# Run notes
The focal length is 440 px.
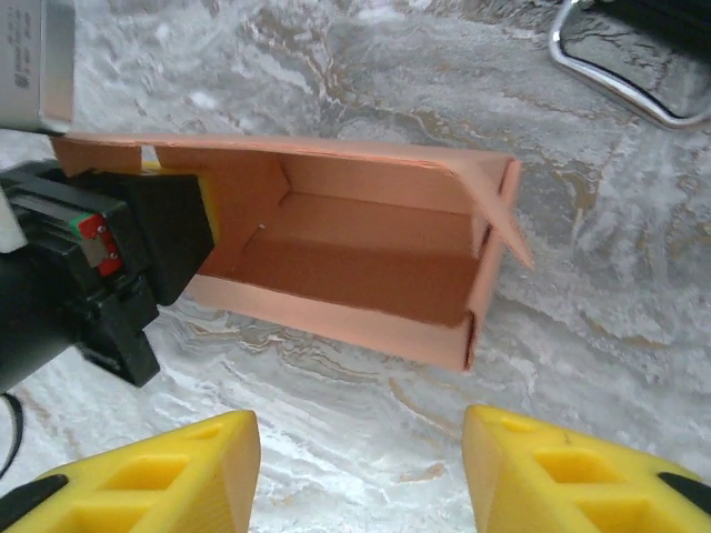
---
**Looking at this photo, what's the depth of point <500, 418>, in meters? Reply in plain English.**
0.083 meters from the camera.

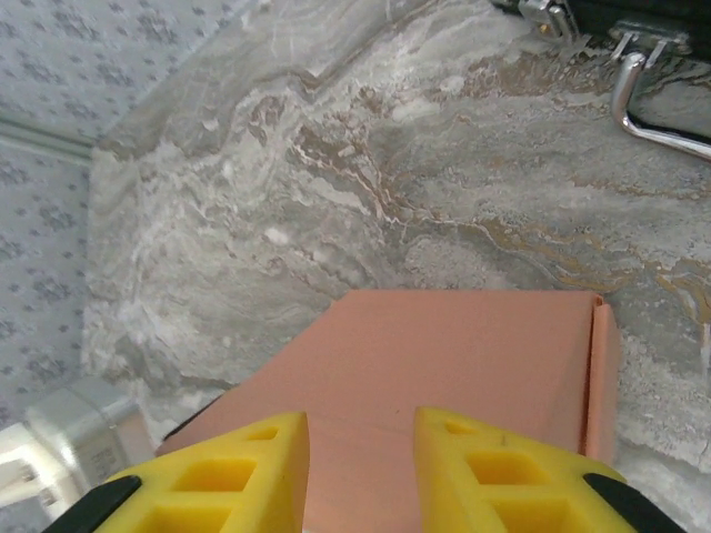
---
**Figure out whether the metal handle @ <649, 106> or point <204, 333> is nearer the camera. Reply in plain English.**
Pretty sure it's the metal handle @ <649, 106>.

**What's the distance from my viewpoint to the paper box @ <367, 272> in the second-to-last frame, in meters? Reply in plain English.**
0.247 meters or so.

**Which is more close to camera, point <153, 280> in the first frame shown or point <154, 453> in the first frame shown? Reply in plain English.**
That's point <154, 453> in the first frame shown.

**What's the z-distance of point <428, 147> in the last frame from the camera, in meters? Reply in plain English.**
Estimated at 0.290 meters.

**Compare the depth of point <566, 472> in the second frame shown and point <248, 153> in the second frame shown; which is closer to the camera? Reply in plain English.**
Point <566, 472> in the second frame shown is closer.

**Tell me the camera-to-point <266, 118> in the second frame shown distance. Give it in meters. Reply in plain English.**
Around 0.407 meters.

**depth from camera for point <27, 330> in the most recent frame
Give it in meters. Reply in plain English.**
Looks like 0.620 meters.

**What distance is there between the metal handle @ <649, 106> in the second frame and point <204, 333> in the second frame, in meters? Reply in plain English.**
Close to 0.396 meters.

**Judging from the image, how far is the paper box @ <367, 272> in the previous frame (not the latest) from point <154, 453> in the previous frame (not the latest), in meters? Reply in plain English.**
It comes to 0.181 meters.

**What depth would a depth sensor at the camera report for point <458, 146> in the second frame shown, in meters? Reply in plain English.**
0.276 meters, roughly.

